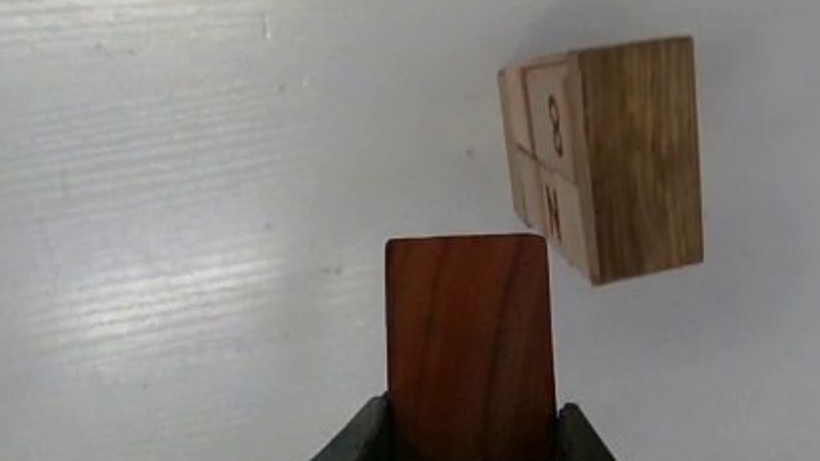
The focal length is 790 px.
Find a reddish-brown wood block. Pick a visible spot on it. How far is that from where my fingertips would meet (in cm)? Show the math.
Where the fingertips would meet: pixel (477, 409), depth ≈ 14.9 cm
Reddish-brown wood block: pixel (468, 299), depth ≈ 15.2 cm
Ahead = object depth − fingertip depth = 15.2 − 14.9 = 0.3 cm
Right of the fingertips ≈ -0.2 cm
Down from the fingertips ≈ -2.1 cm
Straight-line distance = √(ahead² + right² + down²) = √(0.3² + (-0.2)² + (-2.1)²) = 2.1 cm
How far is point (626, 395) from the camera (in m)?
0.380
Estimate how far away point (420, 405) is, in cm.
15.1
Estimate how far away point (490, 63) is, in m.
0.315
